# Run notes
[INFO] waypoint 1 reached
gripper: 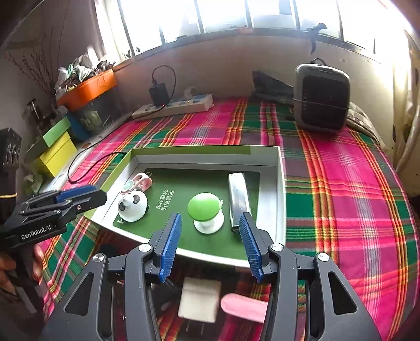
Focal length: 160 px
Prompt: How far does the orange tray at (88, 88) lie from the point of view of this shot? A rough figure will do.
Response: 37 centimetres.

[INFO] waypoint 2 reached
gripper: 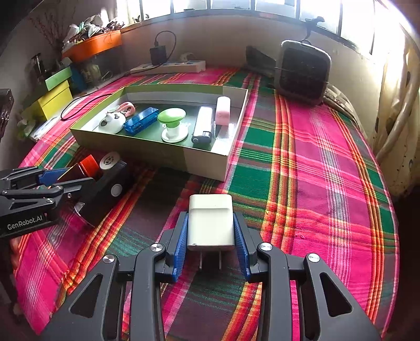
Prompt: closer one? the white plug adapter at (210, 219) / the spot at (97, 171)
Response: The white plug adapter at (210, 219).

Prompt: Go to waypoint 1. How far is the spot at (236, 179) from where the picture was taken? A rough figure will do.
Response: 20 centimetres.

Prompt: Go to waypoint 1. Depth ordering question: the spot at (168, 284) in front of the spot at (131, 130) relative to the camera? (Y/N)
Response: Y.

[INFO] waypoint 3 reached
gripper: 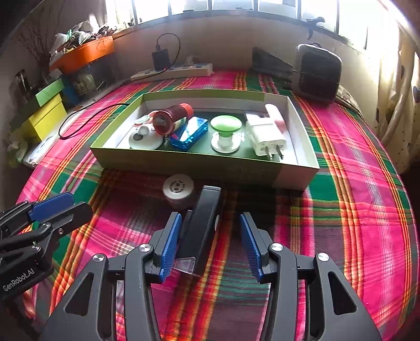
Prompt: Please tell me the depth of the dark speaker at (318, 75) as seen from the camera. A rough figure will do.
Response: 24 centimetres.

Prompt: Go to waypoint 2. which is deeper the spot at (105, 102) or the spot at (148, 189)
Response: The spot at (105, 102).

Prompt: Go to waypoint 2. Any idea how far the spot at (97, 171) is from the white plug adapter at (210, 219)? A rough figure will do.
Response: 13 centimetres.

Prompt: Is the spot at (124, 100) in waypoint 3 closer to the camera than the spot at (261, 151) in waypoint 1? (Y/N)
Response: N.

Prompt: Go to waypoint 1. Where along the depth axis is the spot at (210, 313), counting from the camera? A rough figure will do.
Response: 10 centimetres.

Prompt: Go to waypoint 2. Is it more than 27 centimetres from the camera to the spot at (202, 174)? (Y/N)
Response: N.

